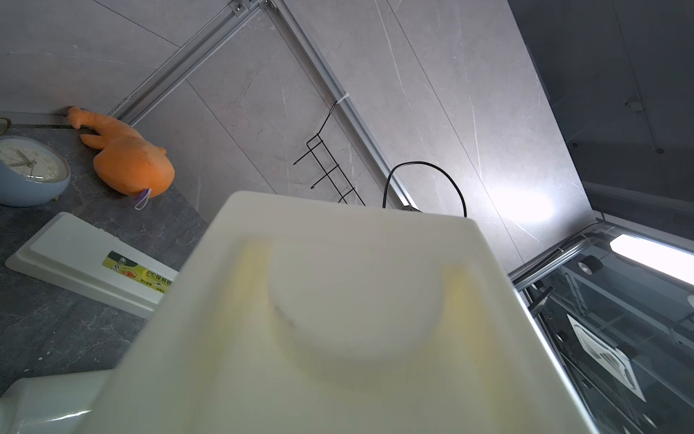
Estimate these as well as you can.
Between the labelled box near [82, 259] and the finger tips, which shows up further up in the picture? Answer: the labelled box near [82, 259]
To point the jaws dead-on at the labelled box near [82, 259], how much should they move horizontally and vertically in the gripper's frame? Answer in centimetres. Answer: 37 left and 13 down
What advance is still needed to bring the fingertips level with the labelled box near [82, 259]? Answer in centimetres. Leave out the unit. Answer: 21
